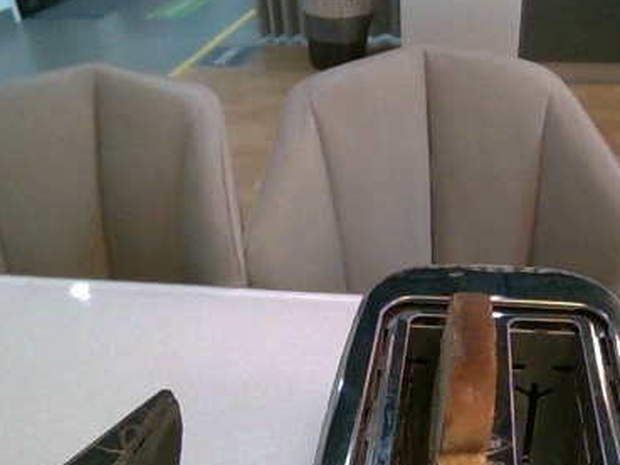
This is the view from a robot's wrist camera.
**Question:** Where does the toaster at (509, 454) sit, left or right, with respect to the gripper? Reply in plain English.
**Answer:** Compared with the jaws, the toaster at (509, 454) is off to the right.

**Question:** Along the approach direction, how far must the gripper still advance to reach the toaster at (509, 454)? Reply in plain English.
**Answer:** Depth-wise, along the approach, the toaster at (509, 454) lies in front of the fingers by 13.1 cm.

